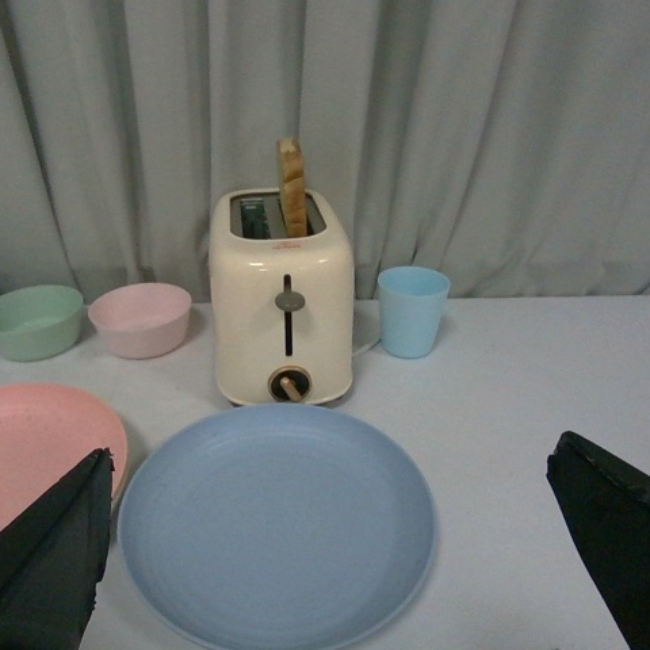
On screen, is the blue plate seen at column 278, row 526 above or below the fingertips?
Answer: Below.
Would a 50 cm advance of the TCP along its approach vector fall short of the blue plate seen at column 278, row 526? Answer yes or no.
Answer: No.
